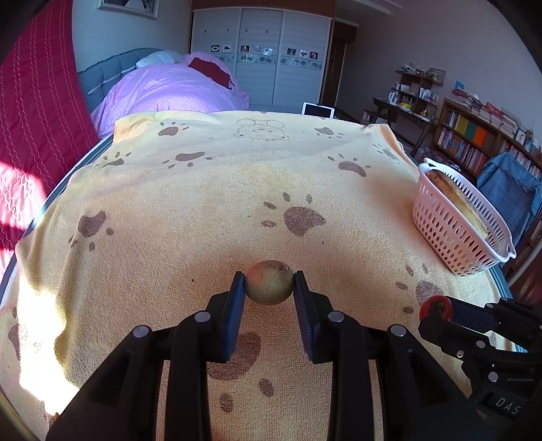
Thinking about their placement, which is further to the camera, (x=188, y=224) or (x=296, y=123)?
(x=296, y=123)

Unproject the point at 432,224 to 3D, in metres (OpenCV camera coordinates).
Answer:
(0.186, 0.000, 0.185)

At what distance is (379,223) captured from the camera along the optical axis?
220 millimetres

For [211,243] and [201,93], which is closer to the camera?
[211,243]

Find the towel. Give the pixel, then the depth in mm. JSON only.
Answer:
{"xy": [210, 217], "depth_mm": 196}

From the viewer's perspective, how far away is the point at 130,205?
7.68 inches

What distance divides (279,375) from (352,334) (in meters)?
0.072

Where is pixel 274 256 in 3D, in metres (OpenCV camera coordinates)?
(0.005, 0.027, 0.175)

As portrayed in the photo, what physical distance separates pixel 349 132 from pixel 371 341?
0.467 m

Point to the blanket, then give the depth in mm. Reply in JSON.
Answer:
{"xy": [169, 88], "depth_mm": 798}

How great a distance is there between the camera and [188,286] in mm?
145

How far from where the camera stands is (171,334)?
72mm

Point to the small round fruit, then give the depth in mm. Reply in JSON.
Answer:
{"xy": [269, 282], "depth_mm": 109}

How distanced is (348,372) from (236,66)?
3.884m

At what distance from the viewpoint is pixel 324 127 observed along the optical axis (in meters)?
0.425

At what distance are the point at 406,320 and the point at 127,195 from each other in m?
0.316

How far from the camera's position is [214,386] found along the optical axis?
3.81 inches

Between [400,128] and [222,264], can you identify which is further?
[400,128]

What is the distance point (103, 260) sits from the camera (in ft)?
0.477

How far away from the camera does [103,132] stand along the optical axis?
83.0cm
